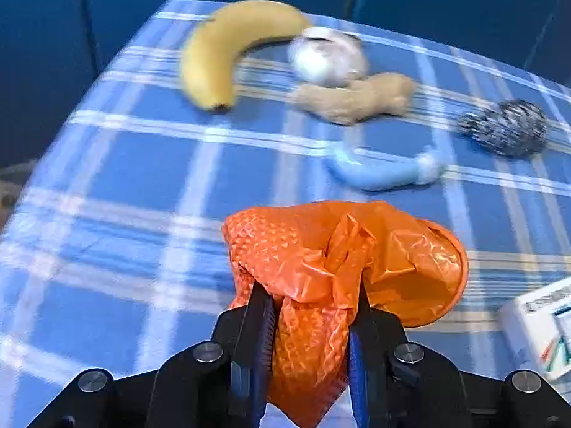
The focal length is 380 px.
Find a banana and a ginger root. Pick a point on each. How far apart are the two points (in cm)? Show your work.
Banana: pixel (240, 26), depth ≈ 26.5 cm
Ginger root: pixel (381, 93), depth ≈ 25.3 cm
Offset in the image plane ≈ 11.5 cm
Depth offset = 26.5 - 25.3 = 1.2 cm
Straight-line distance = √(offset in the image plane² + depth offset²) = √(11.5² + 1.2²) = 11.6 cm
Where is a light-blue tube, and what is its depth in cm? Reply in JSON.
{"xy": [371, 174], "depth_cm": 21.7}
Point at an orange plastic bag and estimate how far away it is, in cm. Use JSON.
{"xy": [309, 255], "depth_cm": 10.4}
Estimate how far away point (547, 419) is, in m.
0.052
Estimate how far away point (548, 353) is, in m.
0.148
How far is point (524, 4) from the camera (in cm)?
60.4
